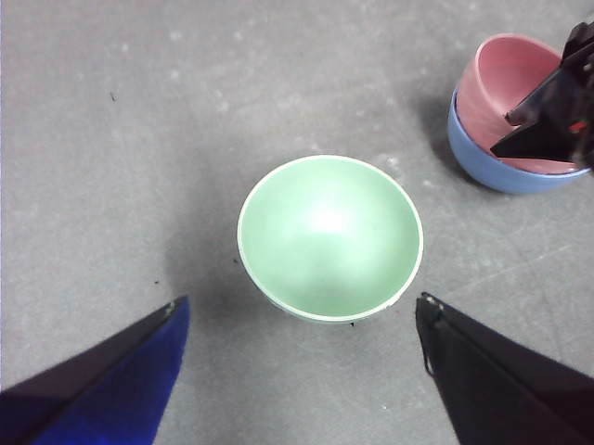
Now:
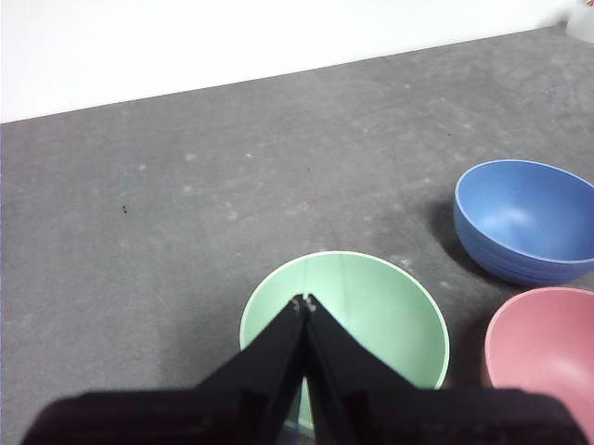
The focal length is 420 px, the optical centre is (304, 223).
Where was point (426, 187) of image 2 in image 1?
[421, 79]
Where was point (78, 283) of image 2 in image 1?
[77, 174]
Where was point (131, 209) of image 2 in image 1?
[119, 97]
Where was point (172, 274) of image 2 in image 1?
[168, 168]
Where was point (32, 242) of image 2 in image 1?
[24, 131]
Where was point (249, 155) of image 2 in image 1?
[238, 35]
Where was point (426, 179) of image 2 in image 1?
[423, 69]
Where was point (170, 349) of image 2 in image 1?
[173, 240]
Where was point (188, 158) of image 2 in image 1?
[173, 37]
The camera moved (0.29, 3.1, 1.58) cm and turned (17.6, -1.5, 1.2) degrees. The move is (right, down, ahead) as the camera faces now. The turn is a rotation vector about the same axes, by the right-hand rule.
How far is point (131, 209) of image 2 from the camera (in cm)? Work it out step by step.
In image 1: (119, 97)
Lens distortion: small
Without the rotation = (119, 97) rotated by (-17.6, 1.5, -1.2) degrees = (138, 234)
Disparity in y = 234 - 209 = 25 px
Pixels from centre = 234 - 223 = 11 px
Depth = (focal length * move down - pixels from centre * move ahead) / disparity = (420 * 3.1 - 11 * 1.58) / 25 = (1302 - 17.38) / 25 = 1284.62 / 25 = 51.4 cm
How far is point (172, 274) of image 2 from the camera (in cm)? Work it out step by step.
In image 1: (168, 168)
Lens distortion: small
Without the rotation = (168, 168) rotated by (-17.6, 1.5, -1.2) degrees = (179, 301)
Disparity in y = 301 - 274 = 27 px
Pixels from centre = 301 - 223 = 78 px
Depth = (focal length * move down - pixels from centre * move ahead) / disparity = (420 * 3.1 - 78 * 1.58) / 27 = (1302 - 123.24) / 27 = 1178.76 / 27 = 43.7 cm
